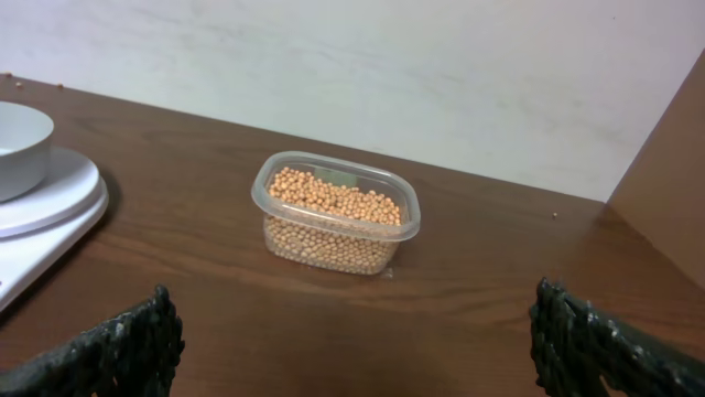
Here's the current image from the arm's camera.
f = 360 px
Query: Cropping away the half of the image without the bowl at 25,122, which half would be kept, right or left?
Result: Left
Query: Tapping the bowl at 25,122 on its right edge sends it which way, toward the centre or away from the centre of the image?
Result: Away from the centre
